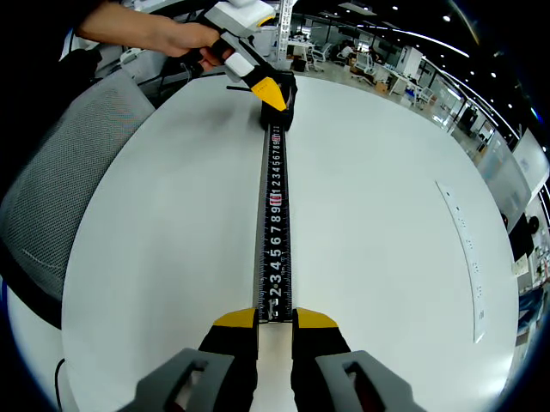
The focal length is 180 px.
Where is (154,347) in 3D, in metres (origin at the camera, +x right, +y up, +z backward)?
(-0.107, -0.112, -0.101)

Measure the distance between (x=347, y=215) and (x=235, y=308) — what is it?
0.138m

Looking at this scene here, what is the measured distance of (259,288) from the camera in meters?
0.119

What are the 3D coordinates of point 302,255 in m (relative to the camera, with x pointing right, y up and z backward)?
(0.022, -0.032, -0.154)

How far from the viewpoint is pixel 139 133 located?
0.241 meters

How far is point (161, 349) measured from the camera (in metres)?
0.102

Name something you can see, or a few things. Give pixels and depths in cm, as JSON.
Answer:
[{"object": "blade", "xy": [275, 223], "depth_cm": 15.0}]

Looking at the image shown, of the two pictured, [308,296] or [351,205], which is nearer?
[308,296]

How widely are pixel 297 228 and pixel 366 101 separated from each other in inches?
15.95

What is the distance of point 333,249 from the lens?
159 millimetres

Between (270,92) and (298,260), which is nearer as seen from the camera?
(298,260)

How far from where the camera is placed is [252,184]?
186 mm

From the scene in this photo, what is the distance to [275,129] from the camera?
0.743 feet

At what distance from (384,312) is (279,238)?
0.399ft

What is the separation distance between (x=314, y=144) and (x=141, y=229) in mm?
235

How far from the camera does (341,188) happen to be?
0.193 m

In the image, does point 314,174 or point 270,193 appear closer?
point 270,193

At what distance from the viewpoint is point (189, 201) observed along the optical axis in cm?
17.2
